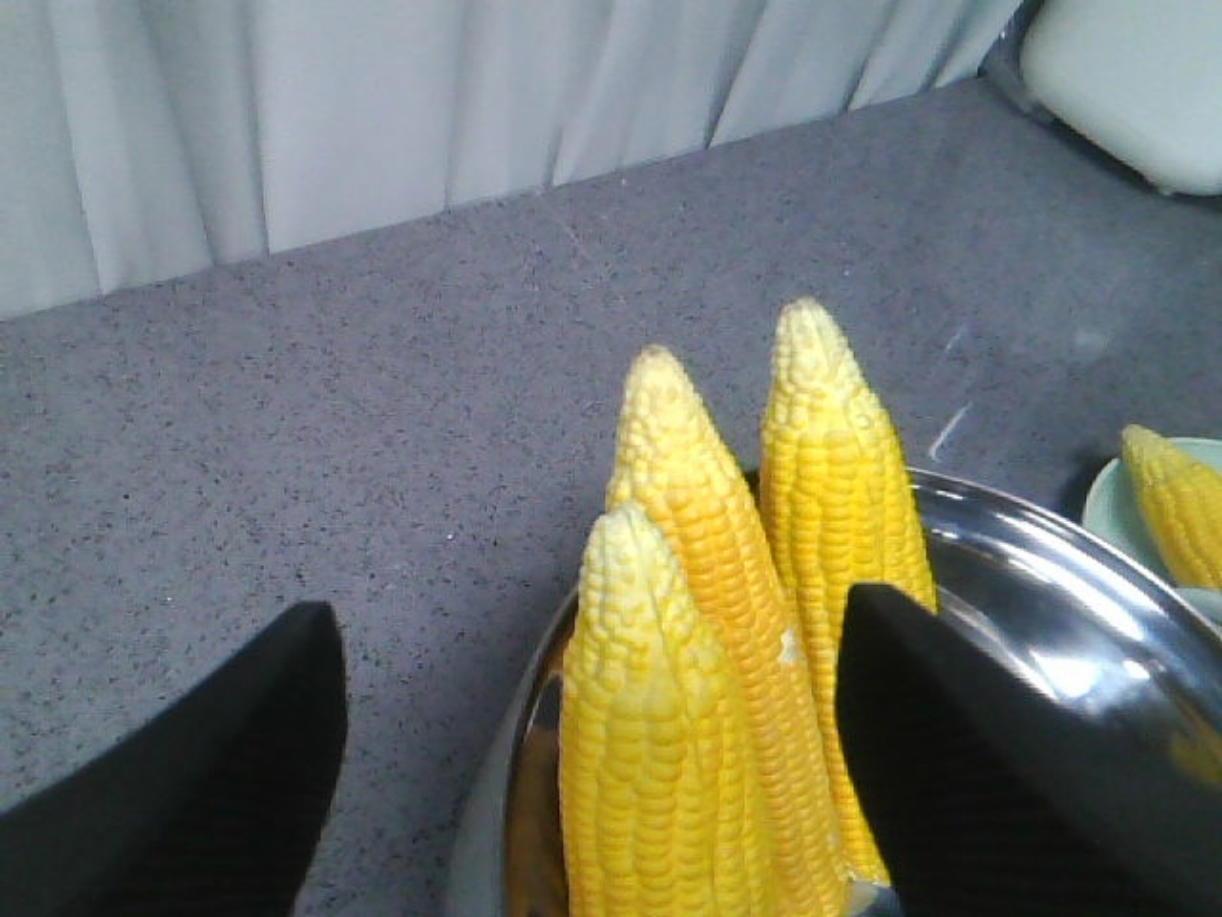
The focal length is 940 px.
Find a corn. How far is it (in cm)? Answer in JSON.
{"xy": [663, 820], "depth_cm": 19.9}
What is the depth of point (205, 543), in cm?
40.3
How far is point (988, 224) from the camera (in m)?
0.646
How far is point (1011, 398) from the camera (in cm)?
54.2
